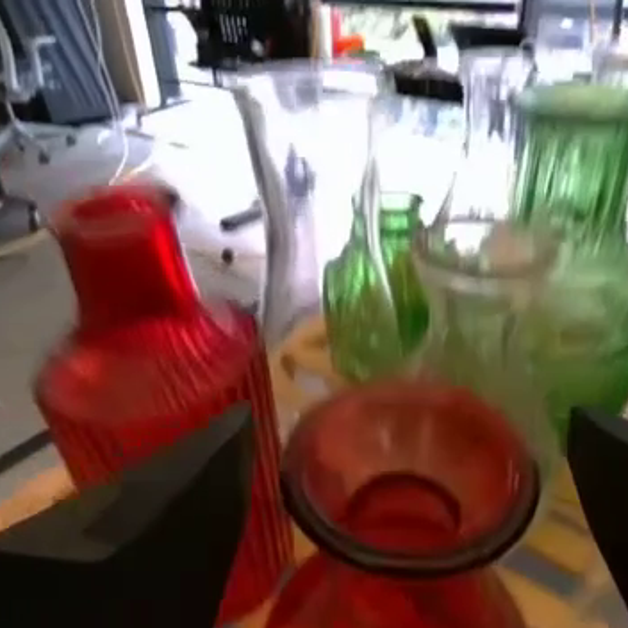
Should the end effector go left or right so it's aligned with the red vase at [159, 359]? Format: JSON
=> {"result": "left"}
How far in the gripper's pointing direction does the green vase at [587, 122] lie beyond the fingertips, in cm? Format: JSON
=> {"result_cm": 8.1}
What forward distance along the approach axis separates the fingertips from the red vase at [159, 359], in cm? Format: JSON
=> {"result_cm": 3.0}
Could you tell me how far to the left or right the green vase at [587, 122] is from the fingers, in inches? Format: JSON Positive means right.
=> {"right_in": 2.2}
